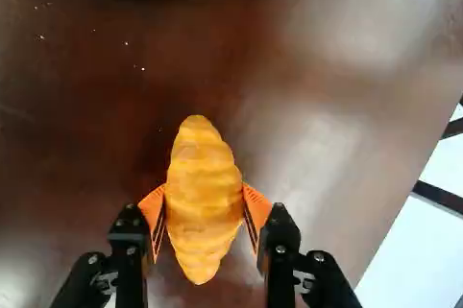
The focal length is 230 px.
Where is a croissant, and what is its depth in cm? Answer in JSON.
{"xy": [205, 201], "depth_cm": 16.2}
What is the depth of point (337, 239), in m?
0.26
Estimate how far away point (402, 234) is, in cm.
135.8
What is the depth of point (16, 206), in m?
0.18
